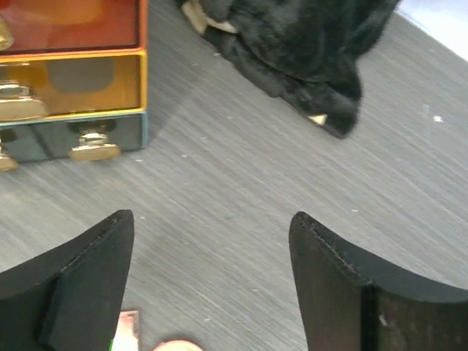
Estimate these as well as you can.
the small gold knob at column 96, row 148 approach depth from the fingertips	124 mm
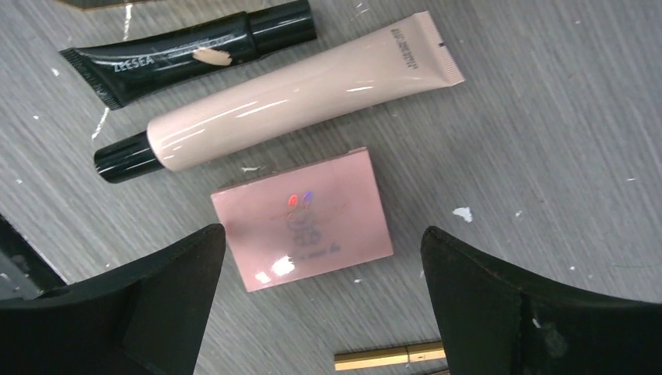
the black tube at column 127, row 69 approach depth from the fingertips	39 mm
